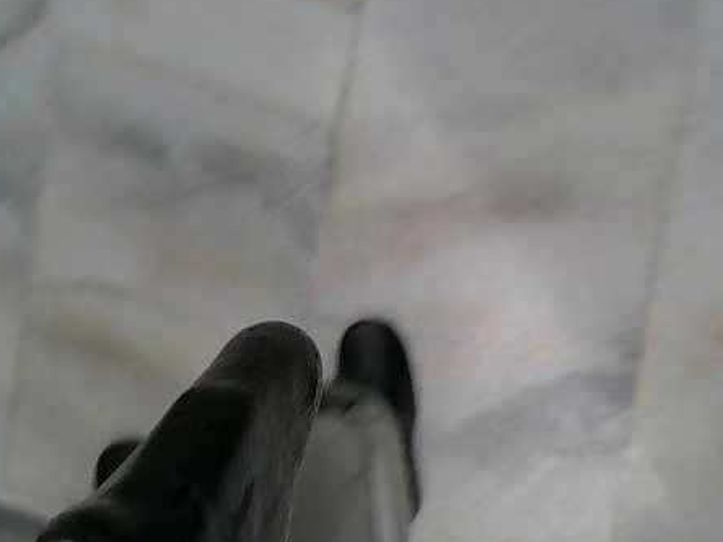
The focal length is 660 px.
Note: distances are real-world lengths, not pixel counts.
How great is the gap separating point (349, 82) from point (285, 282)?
0.635 feet

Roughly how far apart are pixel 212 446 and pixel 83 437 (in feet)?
2.090

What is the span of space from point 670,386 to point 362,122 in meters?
0.375

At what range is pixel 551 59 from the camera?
592mm

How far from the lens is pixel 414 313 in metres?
0.601

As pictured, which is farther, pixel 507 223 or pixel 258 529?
pixel 507 223

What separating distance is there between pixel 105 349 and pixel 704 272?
562 millimetres

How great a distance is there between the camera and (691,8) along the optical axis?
0.585 m

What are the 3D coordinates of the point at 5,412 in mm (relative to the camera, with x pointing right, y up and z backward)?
(-332, -134, -648)

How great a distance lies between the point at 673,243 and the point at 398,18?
0.327m

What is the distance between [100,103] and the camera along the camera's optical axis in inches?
25.21

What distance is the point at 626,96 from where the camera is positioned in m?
0.587

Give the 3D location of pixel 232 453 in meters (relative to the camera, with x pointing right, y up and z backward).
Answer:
(-0.013, -0.019, -0.068)

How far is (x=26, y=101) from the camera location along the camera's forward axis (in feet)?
2.131

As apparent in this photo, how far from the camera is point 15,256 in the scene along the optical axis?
0.649m

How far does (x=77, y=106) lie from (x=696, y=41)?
1.895 ft

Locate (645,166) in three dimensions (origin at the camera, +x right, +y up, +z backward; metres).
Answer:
(0.262, 0.096, -0.584)

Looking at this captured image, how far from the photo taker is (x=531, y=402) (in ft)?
1.945

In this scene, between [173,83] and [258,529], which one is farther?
[173,83]

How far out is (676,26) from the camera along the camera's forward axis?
58.5 centimetres

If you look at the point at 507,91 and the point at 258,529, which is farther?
the point at 507,91
